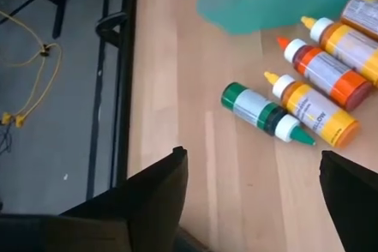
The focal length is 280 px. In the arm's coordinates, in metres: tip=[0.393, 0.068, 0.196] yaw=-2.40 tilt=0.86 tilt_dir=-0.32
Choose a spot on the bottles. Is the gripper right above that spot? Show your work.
Bottles: pixel (326, 76)
Going straight down, the gripper lands at: (340, 197)
Offset right in the picture: about 0.009 m (measured in the arm's xy plane; from this camera angle, the point appears left of the landing spot)
Offset up in the picture: about 0.115 m
Picture right, in the arm's axes = (cos(yaw), sin(yaw)) = (cos(-2.40), sin(-2.40)) = (-0.737, -0.675)
Picture up, in the arm's axes = (-sin(yaw), cos(yaw)) = (0.675, -0.737)
Move = offset right * picture right + offset up * picture up = 0.009 * (-0.737, -0.675) + 0.115 * (0.675, -0.737) = (0.071, -0.091) m
Target = tip + move = (0.393, 0.068) + (0.071, -0.091) = (0.464, -0.023) m
Distance to move = sqrt(0.071^2 + (-0.091)^2) = 0.115 m
Lined up (within 0.02 m)? 0.115 >= 0.02, so no
